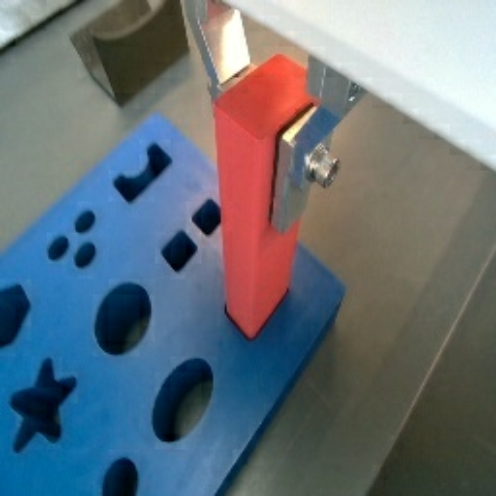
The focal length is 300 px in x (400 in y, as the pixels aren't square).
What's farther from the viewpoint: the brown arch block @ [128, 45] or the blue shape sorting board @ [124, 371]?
the brown arch block
